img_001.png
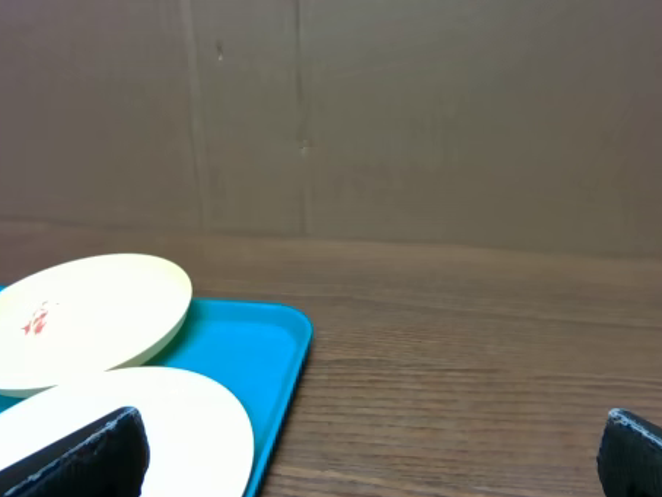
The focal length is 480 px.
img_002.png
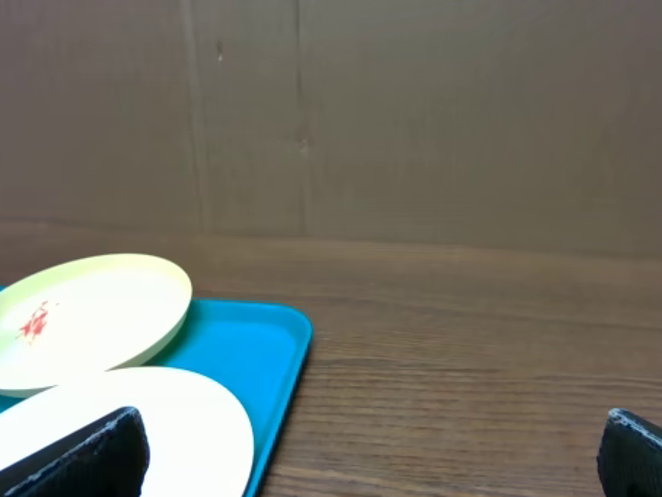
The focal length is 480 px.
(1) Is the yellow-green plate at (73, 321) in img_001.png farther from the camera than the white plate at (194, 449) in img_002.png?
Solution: Yes.
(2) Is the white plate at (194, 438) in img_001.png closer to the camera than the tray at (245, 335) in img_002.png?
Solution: Yes.
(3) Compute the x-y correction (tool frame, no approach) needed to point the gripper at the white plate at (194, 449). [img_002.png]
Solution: 11.5 cm left, 16.8 cm down.
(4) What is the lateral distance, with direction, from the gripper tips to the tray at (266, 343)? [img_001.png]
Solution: 9.5 cm left.
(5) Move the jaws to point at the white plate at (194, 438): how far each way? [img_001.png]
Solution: 11.8 cm left, 16.6 cm down.
